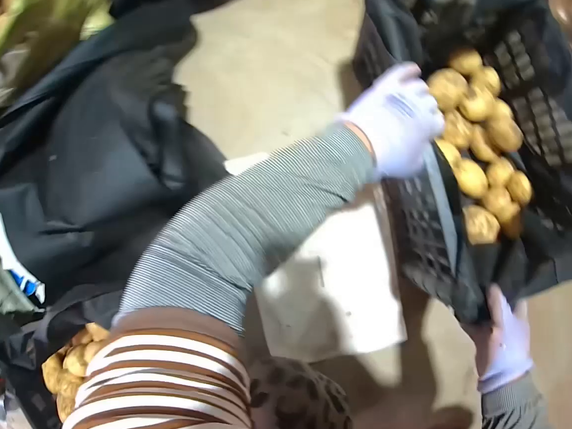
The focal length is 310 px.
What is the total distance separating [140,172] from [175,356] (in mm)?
323

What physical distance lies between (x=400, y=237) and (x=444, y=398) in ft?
1.494

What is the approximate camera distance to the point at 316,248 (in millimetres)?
610

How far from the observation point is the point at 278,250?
0.261 metres

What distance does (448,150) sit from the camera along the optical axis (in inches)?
20.44

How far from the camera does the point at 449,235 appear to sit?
318 millimetres

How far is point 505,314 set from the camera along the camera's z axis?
0.260m

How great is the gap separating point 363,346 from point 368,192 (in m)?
0.332

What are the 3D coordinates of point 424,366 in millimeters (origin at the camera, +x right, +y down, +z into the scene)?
(319, 351, 595)

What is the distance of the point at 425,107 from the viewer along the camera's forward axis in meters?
0.289

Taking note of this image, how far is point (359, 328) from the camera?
0.609 meters

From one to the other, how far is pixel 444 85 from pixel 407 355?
58.7 centimetres

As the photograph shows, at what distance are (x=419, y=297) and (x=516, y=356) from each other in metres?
0.359

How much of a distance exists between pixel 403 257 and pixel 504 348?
1.117 feet

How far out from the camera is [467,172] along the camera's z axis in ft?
1.674

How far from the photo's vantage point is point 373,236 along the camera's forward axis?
59.6 centimetres

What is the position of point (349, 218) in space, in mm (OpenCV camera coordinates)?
(125, 7, 598)

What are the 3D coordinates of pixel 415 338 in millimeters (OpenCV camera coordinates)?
(285, 273, 591)
